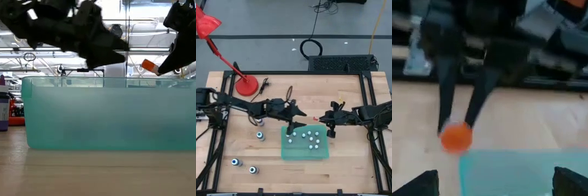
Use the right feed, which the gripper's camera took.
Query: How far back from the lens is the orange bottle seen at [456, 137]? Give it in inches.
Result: 6.2 inches
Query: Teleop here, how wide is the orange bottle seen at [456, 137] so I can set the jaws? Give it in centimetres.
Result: 2.2 centimetres
